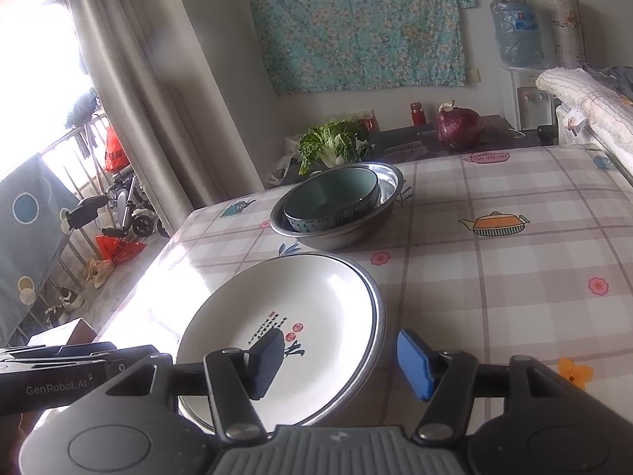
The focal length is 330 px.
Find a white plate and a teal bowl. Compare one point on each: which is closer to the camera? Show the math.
White plate: at (323, 301), depth: about 29.9 cm
Teal bowl: at (333, 198), depth: about 41.0 cm
Compare the depths: 29.9 < 41.0
Closer to the camera: white plate
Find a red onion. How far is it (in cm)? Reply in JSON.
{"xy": [459, 127], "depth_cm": 56.0}
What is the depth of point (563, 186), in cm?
33.7
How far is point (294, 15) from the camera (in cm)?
161.9
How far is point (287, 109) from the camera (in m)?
2.07
